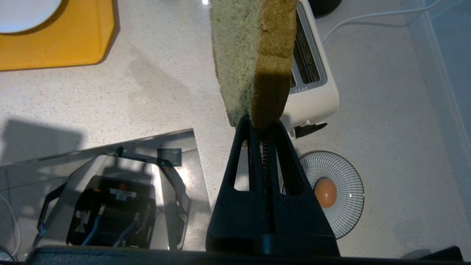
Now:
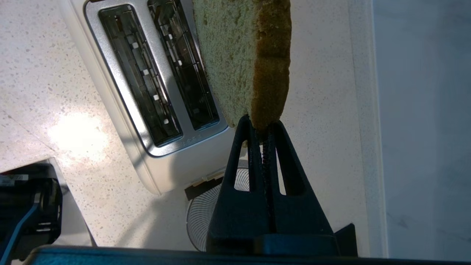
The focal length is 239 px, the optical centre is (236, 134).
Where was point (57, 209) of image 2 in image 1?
[148, 230]
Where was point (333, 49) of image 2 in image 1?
[402, 67]
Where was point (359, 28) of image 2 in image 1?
[424, 48]
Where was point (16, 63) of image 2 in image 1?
[186, 67]
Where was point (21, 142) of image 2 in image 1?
[178, 114]
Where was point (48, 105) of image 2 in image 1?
[197, 93]
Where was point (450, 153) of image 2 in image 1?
out of view
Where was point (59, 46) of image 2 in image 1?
[209, 59]
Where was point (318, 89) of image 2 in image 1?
[392, 98]
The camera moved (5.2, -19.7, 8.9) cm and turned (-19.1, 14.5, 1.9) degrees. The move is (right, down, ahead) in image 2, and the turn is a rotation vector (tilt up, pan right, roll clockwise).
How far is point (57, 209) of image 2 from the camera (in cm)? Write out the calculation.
In image 1: (148, 230)
Lens distortion: small
With the camera's turn undone = (148, 230) rotated by (19.1, -14.5, -1.9) degrees = (83, 156)
Parallax in y = 156 − 209 = -53 px
Pixels from centre = 156 − 134 = 22 px
Depth = (focal length × move down − pixels from centre × move ahead) ÷ parallax = (239 × (-19.7) − 22 × 8.9) ÷ (-53) = (-4708.3 − 195.8) ÷ (-53) = -4904.1 ÷ (-53) = 92.5 cm
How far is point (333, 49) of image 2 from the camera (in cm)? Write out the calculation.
In image 1: (402, 67)
Lens distortion: small
With the camera's turn undone = (402, 67) rotated by (19.1, -14.5, -1.9) degrees = (338, -20)
Parallax in y = -20 − 49 = -69 px
Pixels from centre = -20 − 134 = -154 px
Depth = (focal length × move down − pixels from centre × move ahead) ÷ parallax = (239 × (-19.7) − (-154) × 8.9) ÷ (-69) = (-4708.3 − (-1370.6)) ÷ (-69) = -3337.7 ÷ (-69) = 48.4 cm
